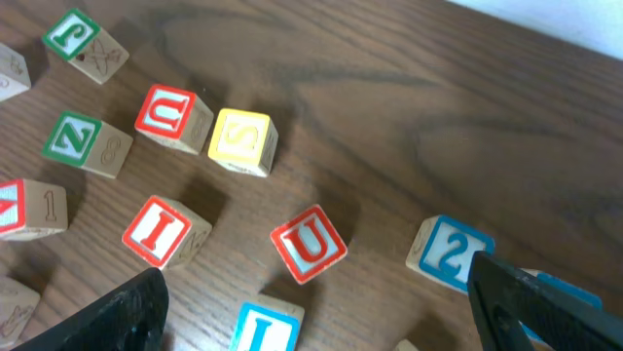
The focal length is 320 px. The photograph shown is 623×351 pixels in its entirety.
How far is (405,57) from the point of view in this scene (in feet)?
0.703

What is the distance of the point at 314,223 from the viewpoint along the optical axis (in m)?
0.163

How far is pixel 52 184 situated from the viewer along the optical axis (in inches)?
8.32

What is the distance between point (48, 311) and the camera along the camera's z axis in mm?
192

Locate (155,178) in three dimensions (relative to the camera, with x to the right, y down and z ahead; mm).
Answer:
(-101, 3, 207)

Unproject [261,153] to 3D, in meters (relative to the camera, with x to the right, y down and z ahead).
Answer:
(-0.026, -0.011, 0.174)

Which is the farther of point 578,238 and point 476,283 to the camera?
point 578,238

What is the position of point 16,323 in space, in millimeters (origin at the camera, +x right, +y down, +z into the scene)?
(-172, 88, 184)

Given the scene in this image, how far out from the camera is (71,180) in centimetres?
21.1

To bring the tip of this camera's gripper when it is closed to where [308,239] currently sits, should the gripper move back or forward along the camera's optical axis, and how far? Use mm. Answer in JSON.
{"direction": "forward", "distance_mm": 66}

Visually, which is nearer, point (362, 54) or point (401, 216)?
point (401, 216)

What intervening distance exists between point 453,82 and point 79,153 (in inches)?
9.27

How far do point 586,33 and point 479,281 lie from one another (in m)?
0.216

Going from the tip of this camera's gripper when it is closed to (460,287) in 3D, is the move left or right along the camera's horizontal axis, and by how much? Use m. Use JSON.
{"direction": "right", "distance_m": 0.073}

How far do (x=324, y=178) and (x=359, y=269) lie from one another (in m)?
0.058

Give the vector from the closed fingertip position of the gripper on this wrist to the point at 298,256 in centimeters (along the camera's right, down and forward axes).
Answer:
(-0.5, 0.7, 6.4)

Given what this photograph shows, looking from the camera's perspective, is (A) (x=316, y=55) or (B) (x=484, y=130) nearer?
(B) (x=484, y=130)

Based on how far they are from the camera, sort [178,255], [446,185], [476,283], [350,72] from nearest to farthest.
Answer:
[476,283] < [178,255] < [446,185] < [350,72]

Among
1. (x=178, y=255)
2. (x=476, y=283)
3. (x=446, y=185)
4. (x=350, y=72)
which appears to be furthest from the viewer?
(x=350, y=72)

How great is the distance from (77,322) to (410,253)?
0.512ft

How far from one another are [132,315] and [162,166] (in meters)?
0.145

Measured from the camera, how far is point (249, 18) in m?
0.231

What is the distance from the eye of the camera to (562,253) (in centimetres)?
17.8

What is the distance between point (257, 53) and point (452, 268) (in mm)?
183

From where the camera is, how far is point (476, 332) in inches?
6.79

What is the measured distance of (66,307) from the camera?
19.2 centimetres

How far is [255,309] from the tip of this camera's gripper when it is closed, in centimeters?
7.3
